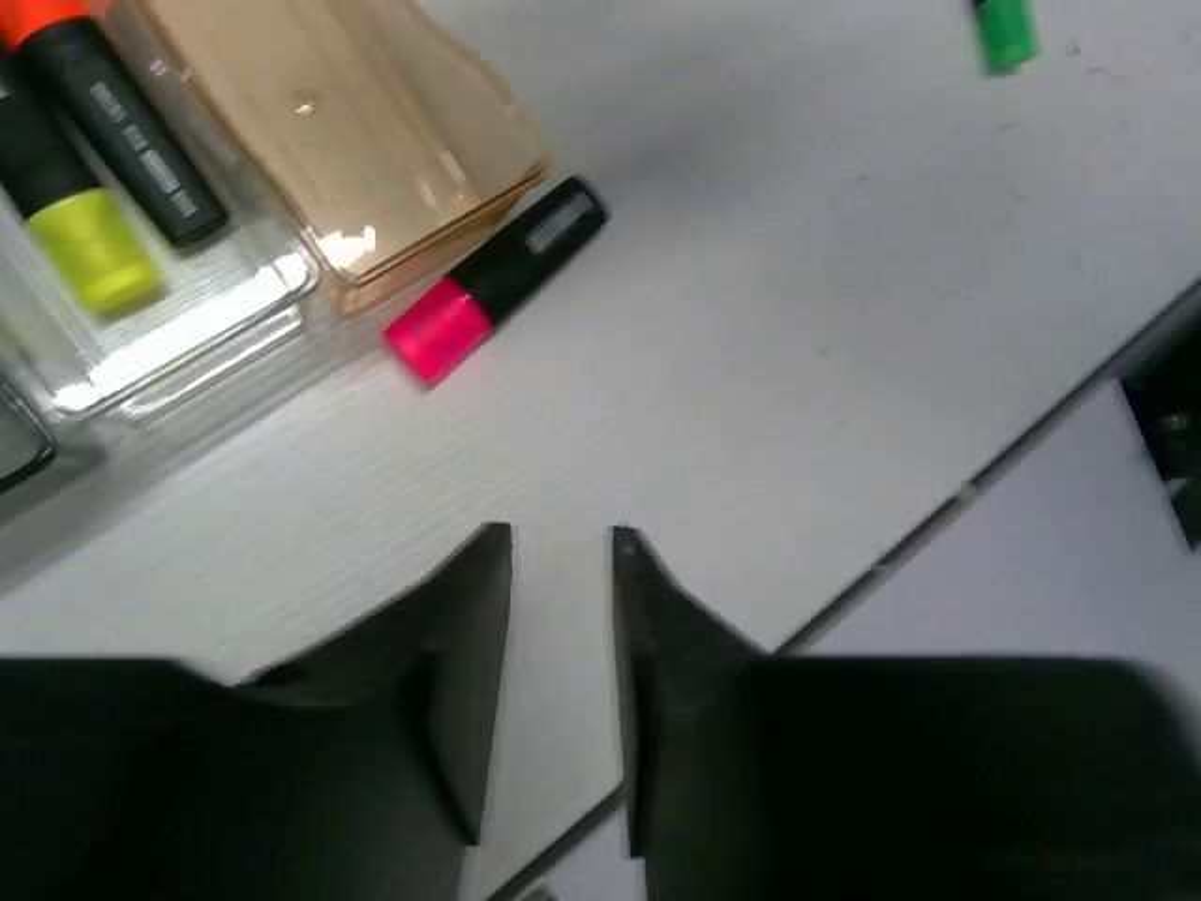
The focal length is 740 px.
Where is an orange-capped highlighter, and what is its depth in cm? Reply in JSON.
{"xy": [64, 55], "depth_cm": 23.4}
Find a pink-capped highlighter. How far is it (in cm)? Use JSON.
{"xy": [485, 290], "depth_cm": 28.1}
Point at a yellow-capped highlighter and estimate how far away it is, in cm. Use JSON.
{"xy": [81, 229], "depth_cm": 23.5}
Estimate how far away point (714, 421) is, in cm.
33.1
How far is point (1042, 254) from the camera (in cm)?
40.2
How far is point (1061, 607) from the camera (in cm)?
39.7
